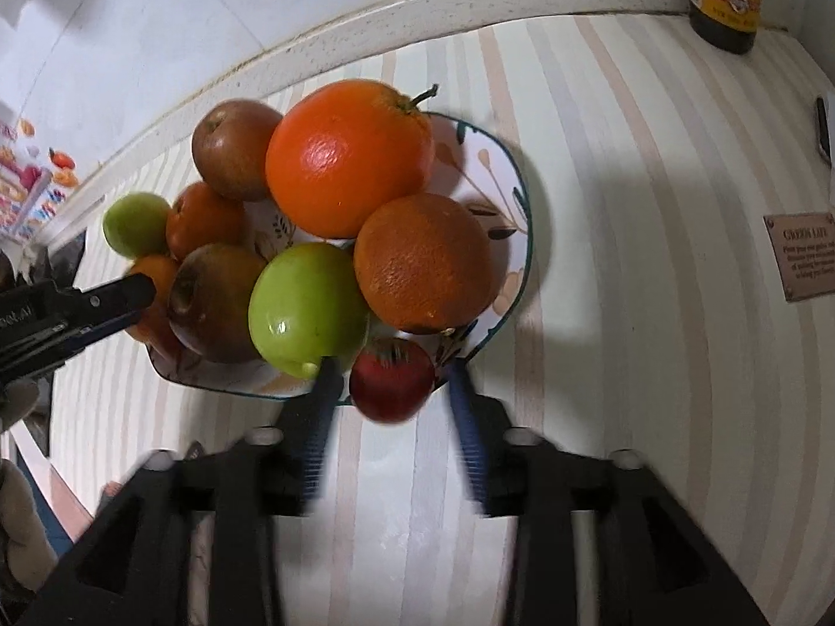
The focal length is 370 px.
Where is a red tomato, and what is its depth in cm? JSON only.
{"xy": [392, 380], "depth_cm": 11.4}
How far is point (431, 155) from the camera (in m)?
0.15
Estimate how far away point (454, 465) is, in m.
0.14
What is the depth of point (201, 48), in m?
0.27
